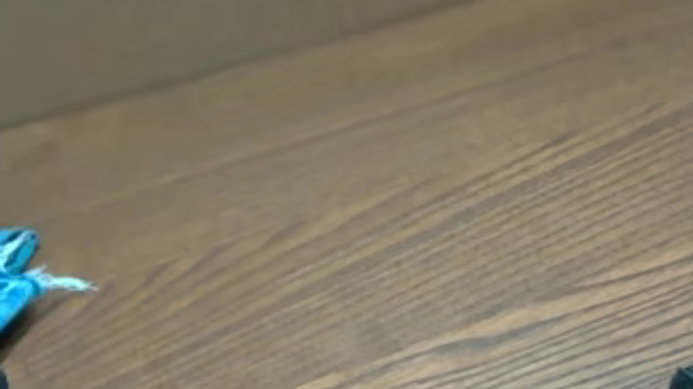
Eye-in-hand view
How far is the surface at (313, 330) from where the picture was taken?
approx. 0.345 metres
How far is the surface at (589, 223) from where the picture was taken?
approx. 0.377 metres
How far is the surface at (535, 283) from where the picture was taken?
approx. 0.346 metres
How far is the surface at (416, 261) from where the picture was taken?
approx. 0.372 metres
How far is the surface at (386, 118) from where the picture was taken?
approx. 0.502 metres
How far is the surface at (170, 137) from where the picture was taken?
approx. 0.528 metres
